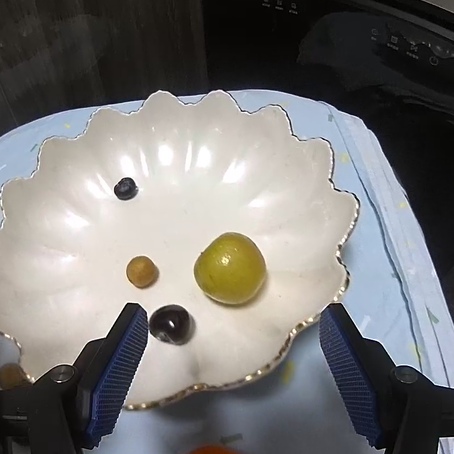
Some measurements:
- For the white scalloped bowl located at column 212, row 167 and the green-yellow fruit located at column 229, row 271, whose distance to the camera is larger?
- The white scalloped bowl
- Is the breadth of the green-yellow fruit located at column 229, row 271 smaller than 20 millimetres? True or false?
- False
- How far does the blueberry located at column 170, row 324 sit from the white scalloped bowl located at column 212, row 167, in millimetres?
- 162 millimetres
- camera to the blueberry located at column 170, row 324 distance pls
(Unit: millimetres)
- 204 millimetres
